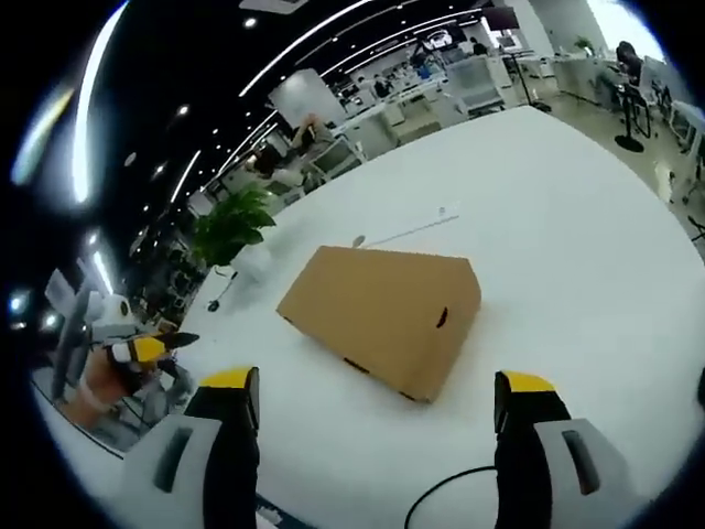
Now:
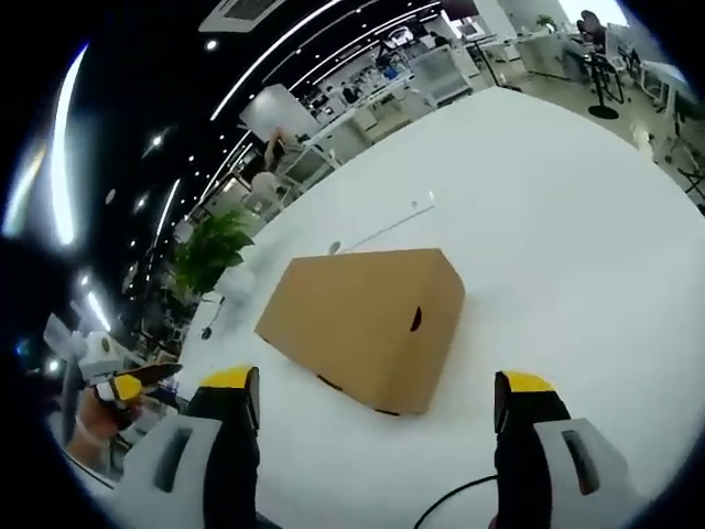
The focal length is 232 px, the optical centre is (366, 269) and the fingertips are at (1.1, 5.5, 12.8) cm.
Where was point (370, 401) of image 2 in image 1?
[395, 385]
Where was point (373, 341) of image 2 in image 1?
[402, 332]
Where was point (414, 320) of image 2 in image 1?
[441, 318]
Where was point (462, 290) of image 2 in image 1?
[479, 297]
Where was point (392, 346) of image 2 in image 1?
[419, 339]
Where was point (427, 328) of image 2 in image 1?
[449, 327]
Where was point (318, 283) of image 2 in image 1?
[348, 274]
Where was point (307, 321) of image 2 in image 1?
[336, 307]
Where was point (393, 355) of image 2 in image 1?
[420, 346]
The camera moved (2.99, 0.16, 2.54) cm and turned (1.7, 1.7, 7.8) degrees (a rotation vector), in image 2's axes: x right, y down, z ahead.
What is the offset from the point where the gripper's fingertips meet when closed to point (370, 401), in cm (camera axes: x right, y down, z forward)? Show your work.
Match in image 1: (395, 385)
Lens distortion: too large to triangulate
Estimated depth ~ 15.9 cm
Right of the camera ~ 0.3 cm
Down from the camera ~ 10.3 cm
From the fingertips = (right, down, depth) - fingertips = (0.3, 10.3, 15.9) - (1.1, 5.5, 12.8) = (-0.8, 4.8, 3.1) cm
Would closing now pinch that exact spot? no
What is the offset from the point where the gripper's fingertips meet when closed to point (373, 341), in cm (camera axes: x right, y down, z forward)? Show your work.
Match in image 1: (402, 332)
Lens distortion: small
Corrected for the turn = (402, 332) rotated by (-1.7, -1.7, -7.8) degrees = (404, 334)
Parallax in x = 404 - 373 = 31 px
Pixels from centre = 404 - 366 = 38 px
Depth = (focal length * move right - pixels from centre * move ahead) / parallax = (232 * 2.99 - 38 * 2.54) / 31 = (693.68 - 96.52) / 31 = 597.16 / 31 = 19.3 cm
Right of the camera ~ 0.6 cm
Down from the camera ~ 6.2 cm
From the fingertips = (right, down, depth) - fingertips = (0.6, 6.2, 19.3) - (1.1, 5.5, 12.8) = (-0.5, 0.7, 6.5) cm
Would closing now pinch that exact spot? no
